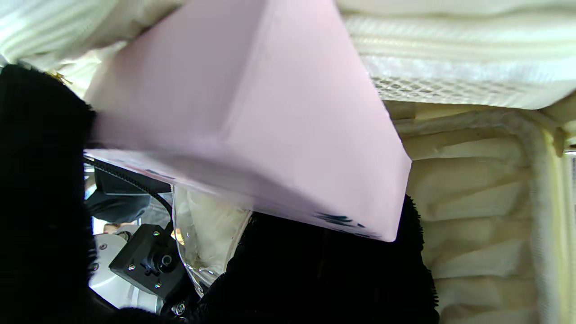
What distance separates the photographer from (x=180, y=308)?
182 millimetres

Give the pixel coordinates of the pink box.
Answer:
(252, 112)

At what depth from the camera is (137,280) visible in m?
0.17

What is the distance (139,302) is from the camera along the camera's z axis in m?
0.18

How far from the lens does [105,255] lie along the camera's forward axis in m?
0.20
